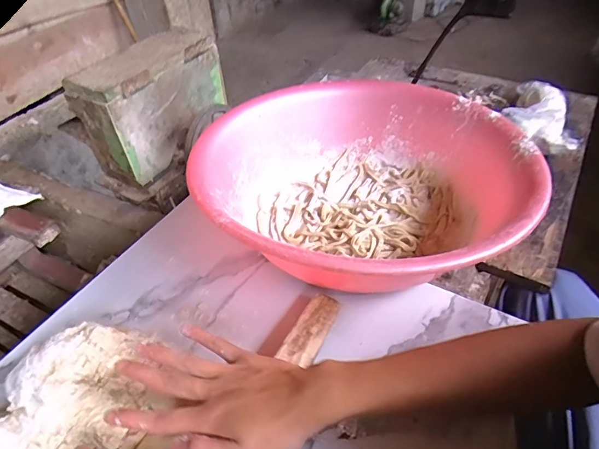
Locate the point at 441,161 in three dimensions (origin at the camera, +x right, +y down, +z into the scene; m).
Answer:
(0.215, -0.095, 0.621)

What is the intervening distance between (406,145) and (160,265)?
1.365 feet

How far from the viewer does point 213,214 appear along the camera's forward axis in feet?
1.392

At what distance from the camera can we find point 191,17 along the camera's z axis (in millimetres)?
1726

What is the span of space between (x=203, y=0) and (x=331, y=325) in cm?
171.7

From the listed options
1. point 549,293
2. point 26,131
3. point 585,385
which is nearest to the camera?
point 585,385

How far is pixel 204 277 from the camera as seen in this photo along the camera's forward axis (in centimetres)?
52.4

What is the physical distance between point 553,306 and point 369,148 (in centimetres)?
35.0

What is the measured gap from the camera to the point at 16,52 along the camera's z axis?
4.542 feet

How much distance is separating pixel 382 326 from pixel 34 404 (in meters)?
0.347

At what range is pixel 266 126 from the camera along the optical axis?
633mm

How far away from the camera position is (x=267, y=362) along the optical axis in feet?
1.246

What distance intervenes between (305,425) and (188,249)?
306 mm

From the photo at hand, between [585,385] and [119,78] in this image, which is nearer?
[585,385]

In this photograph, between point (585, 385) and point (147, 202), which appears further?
point (147, 202)

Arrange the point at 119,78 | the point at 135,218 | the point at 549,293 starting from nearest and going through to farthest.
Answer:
1. the point at 549,293
2. the point at 119,78
3. the point at 135,218

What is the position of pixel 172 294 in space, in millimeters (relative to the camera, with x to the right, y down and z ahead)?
(-156, 86, 506)

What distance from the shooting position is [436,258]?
366mm

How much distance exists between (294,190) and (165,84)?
1.583 feet

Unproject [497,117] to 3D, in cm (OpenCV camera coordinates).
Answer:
(26.8, -14.4, 55.8)

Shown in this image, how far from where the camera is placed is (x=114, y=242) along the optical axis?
100.7cm

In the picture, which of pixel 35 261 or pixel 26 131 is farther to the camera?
pixel 26 131

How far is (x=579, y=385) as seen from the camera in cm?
33.5
